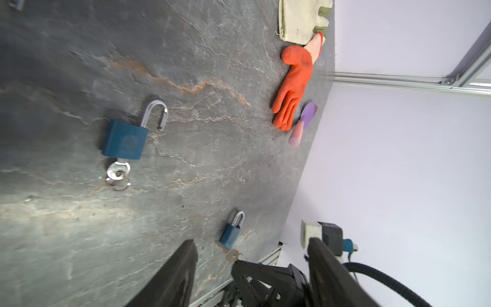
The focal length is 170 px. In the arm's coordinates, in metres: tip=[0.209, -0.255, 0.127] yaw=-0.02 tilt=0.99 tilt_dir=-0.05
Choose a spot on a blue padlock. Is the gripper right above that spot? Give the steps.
Blue padlock: at (229, 237)
Spot straight below the gripper: (135, 177)
Error right in the image ≈ 0.095 m
Error up in the image ≈ -0.165 m
Image right, in the arm's axes = (cos(yaw), sin(yaw)) = (cos(-0.02), sin(-0.02)) = (1.000, -0.020)
Image up, in the arm's axes = (-sin(yaw), cos(yaw)) = (0.020, 1.000)
Move = error right * image right + error up * image up = 0.095 * (1.000, -0.020) + (-0.165) * (0.020, 1.000) = (0.092, -0.167) m
New position = tip + move = (0.209, -0.255) + (0.092, -0.167) = (0.301, -0.422) m
Length of the move = sqrt(0.092^2 + (-0.167)^2) = 0.191 m
Lined up (within 0.02 m)? 0.191 >= 0.02, so no
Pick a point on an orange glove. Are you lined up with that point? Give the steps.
Orange glove: at (295, 56)
Spot straight below the gripper: (135, 177)
Error right in the image ≈ 0.292 m
Error up in the image ≈ 0.085 m
Image right, in the arm's axes = (cos(yaw), sin(yaw)) = (cos(-0.02), sin(-0.02)) = (1.000, -0.020)
Image up, in the arm's axes = (-sin(yaw), cos(yaw)) = (0.020, 1.000)
Move = error right * image right + error up * image up = 0.292 * (1.000, -0.020) + 0.085 * (0.020, 1.000) = (0.294, 0.079) m
New position = tip + move = (0.209, -0.255) + (0.294, 0.079) = (0.503, -0.176) m
Length of the move = sqrt(0.294^2 + 0.079^2) = 0.304 m
Lined up (within 0.02 m)? 0.304 >= 0.02, so no
